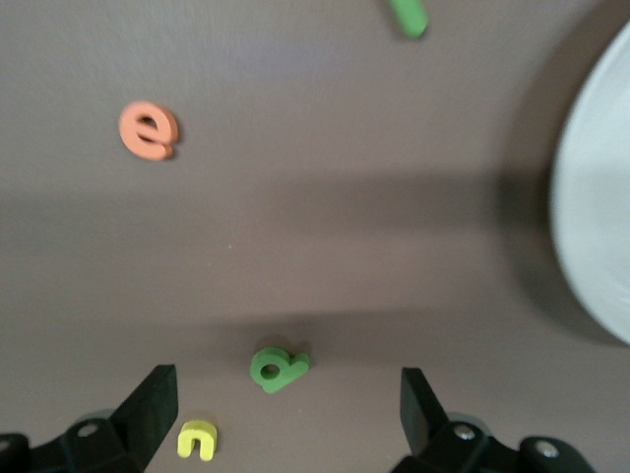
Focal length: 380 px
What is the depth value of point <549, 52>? The camera sees point <549, 52> at a depth of 0.172 meters.
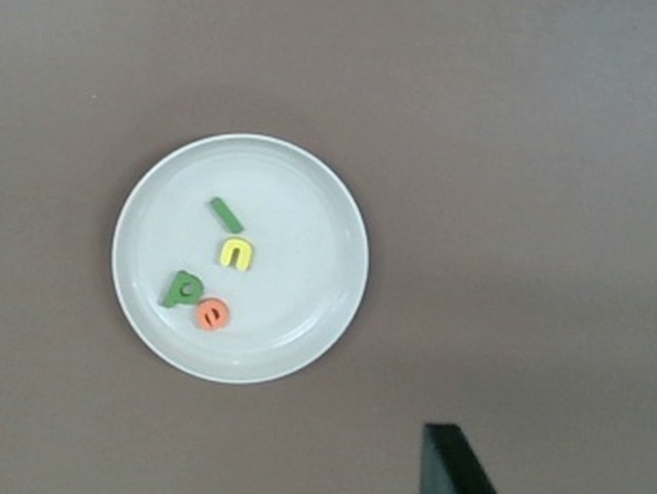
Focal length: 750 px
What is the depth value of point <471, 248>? The camera sees point <471, 248> at a depth of 0.624 meters.
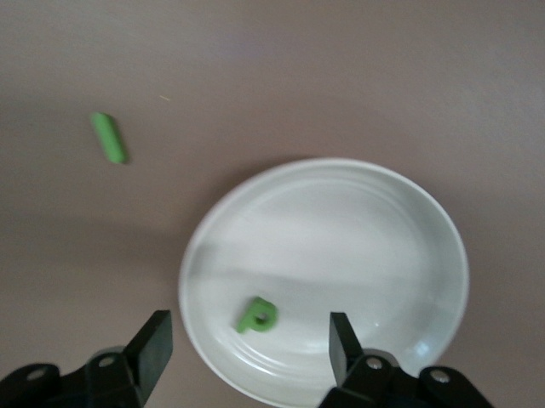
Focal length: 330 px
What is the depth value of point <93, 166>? The camera sees point <93, 166> at a depth of 0.223 meters.
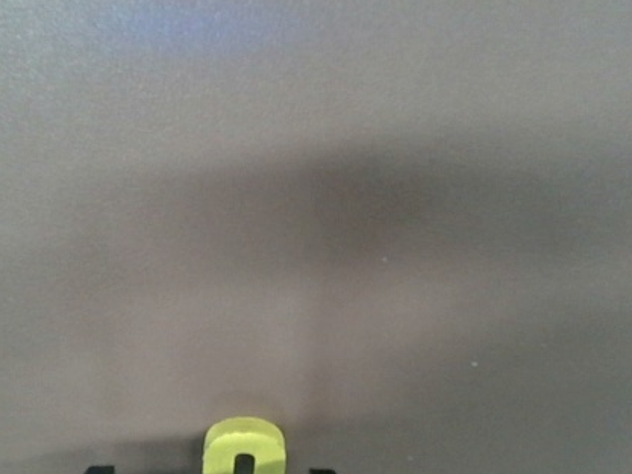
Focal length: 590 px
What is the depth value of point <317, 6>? The camera sees point <317, 6> at a depth of 0.138 meters.
